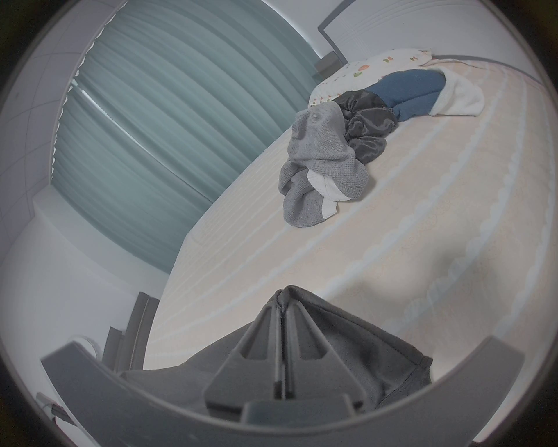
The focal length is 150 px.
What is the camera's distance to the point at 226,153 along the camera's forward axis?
1.268 m

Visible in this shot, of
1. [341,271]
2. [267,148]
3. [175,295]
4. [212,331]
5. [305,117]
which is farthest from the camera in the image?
[267,148]

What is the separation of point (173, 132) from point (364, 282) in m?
1.630

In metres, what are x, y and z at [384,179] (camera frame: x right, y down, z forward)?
(0.163, -0.068, 0.198)

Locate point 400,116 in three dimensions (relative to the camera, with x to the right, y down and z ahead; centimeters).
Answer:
(25.8, -22.6, 22.1)

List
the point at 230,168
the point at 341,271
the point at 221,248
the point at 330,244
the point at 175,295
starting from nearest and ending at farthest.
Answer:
1. the point at 341,271
2. the point at 330,244
3. the point at 221,248
4. the point at 175,295
5. the point at 230,168

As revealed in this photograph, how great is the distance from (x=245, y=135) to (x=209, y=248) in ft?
3.559

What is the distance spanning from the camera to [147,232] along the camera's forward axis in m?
1.570

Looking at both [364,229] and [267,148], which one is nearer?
[364,229]

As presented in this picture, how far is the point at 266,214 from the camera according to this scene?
392 mm

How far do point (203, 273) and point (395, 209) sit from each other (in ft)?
1.805

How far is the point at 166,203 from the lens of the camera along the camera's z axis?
1.420 m

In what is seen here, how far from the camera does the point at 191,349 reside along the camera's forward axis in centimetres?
27.7

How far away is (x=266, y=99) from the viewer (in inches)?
41.67

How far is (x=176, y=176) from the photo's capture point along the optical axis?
1.285 meters

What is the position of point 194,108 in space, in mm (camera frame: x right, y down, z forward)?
(-707, -972, 978)

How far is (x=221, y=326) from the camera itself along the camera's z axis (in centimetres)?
25.9

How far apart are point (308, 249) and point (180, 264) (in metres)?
0.930

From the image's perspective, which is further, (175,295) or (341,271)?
(175,295)

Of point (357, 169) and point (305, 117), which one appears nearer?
point (357, 169)

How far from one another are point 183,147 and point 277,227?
139.1 centimetres

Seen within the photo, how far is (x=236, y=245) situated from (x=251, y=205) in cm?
15.6

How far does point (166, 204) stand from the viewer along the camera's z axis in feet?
4.680
